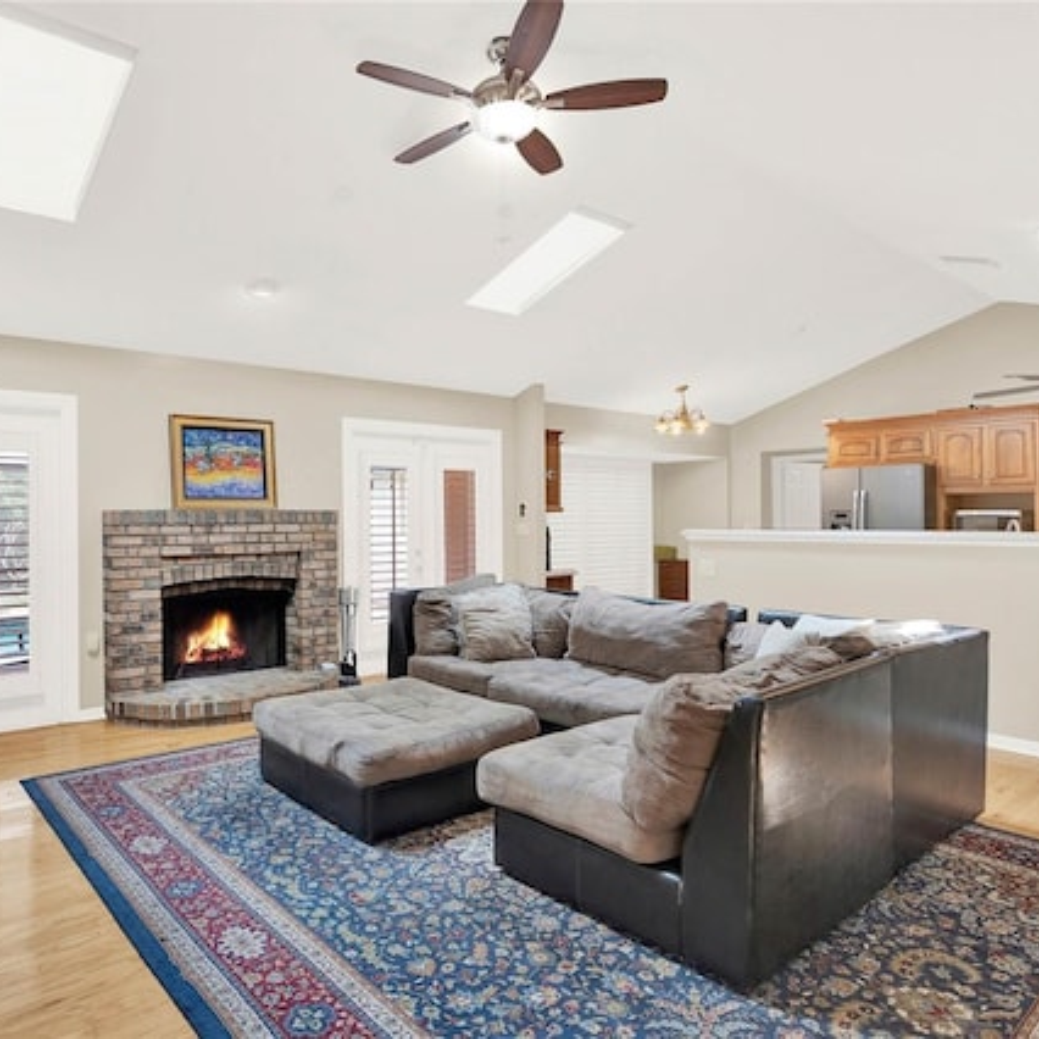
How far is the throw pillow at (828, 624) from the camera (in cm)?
331.5
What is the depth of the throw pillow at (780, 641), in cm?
363.5
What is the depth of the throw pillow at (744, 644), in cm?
390.2
